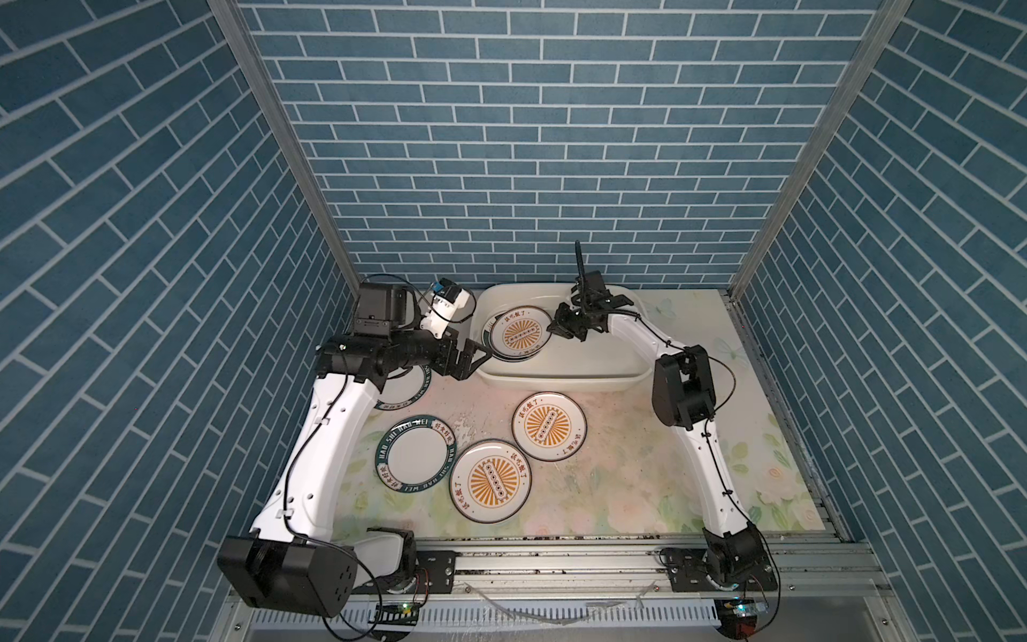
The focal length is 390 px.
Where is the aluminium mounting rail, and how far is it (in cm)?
(810, 568), 77.2 cm
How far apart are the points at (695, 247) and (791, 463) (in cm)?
61.0
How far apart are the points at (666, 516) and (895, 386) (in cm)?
49.2
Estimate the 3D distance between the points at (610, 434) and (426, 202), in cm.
75.0
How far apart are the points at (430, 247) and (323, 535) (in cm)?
86.3
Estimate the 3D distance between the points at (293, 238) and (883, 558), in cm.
141.7
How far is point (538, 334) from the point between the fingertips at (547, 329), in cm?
2.9
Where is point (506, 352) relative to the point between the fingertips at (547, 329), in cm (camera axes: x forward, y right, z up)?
-2.1, -10.9, -6.3
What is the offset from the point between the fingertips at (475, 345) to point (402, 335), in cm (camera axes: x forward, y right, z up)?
-13.0, -9.2, 2.1
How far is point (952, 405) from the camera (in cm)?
62.5
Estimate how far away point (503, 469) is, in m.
0.88
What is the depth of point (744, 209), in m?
1.06
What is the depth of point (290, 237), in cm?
92.6
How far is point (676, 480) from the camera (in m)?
0.87
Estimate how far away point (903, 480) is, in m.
0.71
